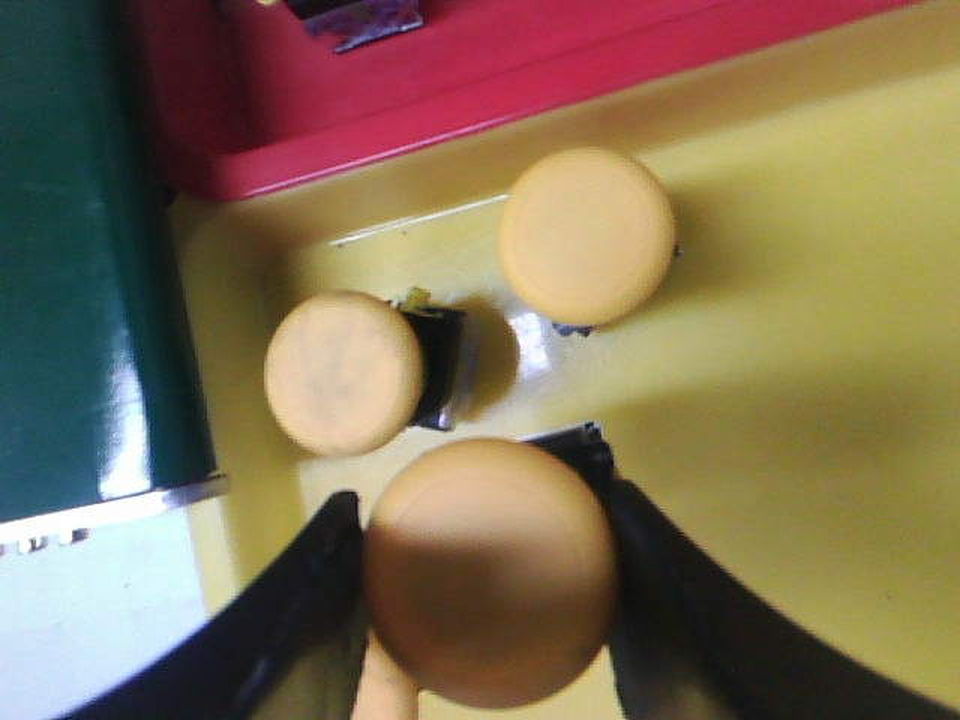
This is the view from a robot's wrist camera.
The camera sees the red tray at column 261, row 111 at a depth of 26 centimetres.
In camera coordinates, the yellow button at column 588, row 240 has a depth of 16 centimetres.
In reality, the yellow button at column 588, row 240 is 4 centimetres wide.
In the real scene, the yellow button at column 588, row 240 and the red tray at column 261, row 111 are separated by 15 centimetres, point to point.
